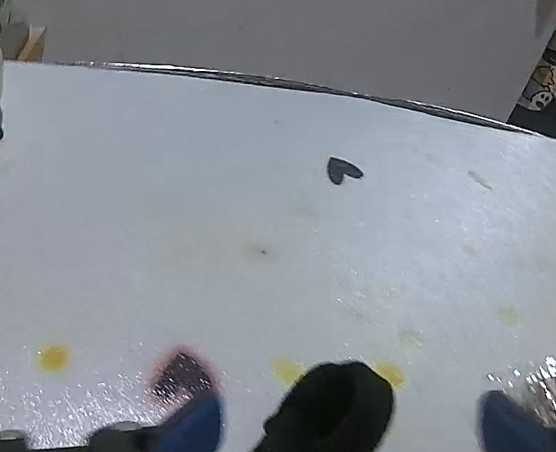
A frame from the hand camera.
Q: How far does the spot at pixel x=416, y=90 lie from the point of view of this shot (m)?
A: approx. 1.128 m
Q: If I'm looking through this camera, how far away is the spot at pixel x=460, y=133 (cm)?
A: approx. 45.9 cm
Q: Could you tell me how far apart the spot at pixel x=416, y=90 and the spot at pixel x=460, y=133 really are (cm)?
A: approx. 71.6 cm
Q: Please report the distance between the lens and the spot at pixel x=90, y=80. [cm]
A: approx. 39.3 cm
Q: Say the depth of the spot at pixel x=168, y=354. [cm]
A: approx. 23.8 cm
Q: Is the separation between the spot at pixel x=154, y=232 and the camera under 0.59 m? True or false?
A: true
